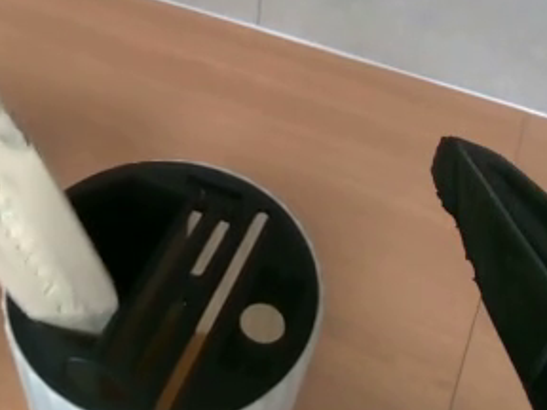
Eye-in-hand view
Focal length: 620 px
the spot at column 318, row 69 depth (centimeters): 73.7
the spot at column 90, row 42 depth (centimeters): 74.6
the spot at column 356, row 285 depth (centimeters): 55.6
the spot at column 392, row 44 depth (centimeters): 72.6
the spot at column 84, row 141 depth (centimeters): 64.5
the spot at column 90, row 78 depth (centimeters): 70.9
